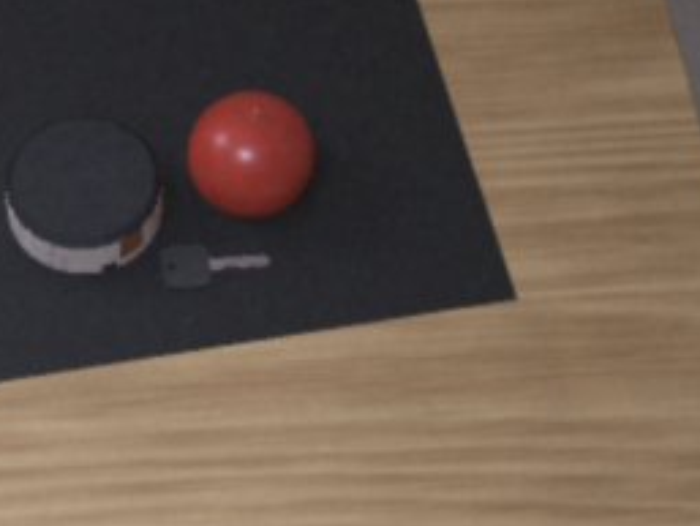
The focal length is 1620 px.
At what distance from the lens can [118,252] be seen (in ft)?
2.826

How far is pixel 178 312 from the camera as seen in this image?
870 mm

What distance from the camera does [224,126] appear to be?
85.9 cm

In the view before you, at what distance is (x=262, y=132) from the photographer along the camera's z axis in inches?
33.77

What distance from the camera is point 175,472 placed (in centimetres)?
82.4
